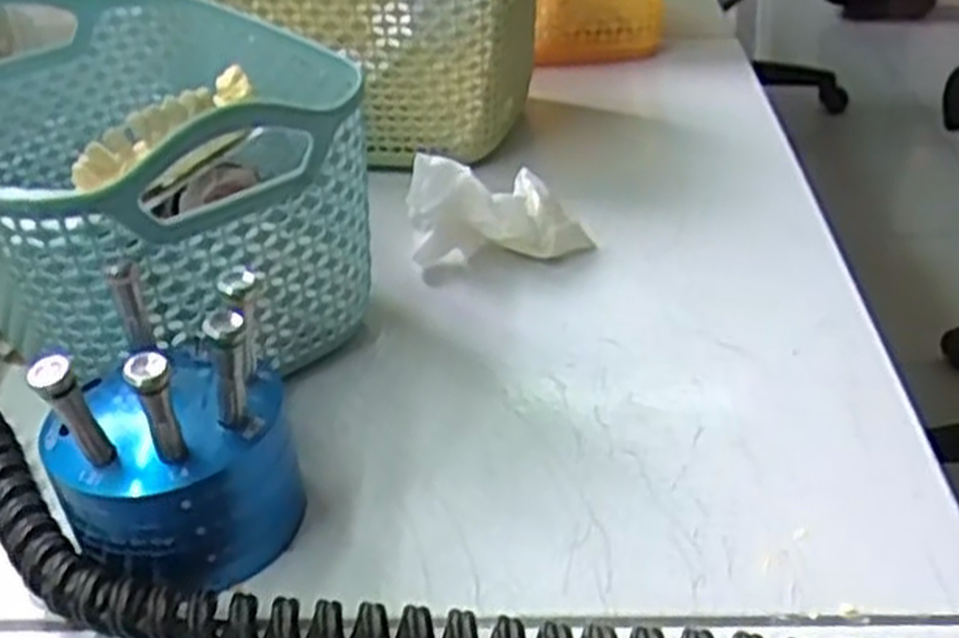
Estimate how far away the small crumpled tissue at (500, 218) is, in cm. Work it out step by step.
Endpoints: (412, 255), (594, 242)
Physical span ≈ 6.5 cm
Span in pixels = √((594 − 412)² + (255 − 242)²) = 182 px
Focal length ≈ 1030 px
Depth = focal length × physical span / span in pixels = 1030 × 6.5 / 182 = 36.8 cm
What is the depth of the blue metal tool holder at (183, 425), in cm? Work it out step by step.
Endpoints: (133, 265), (133, 575)
Physical span ≈ 7.9 cm
Span in pixels = 575 − 265 = 310 px
Depth = focal length × physical span / span in pixels = 1030 × 7.9 / 310 = 26.2 cm
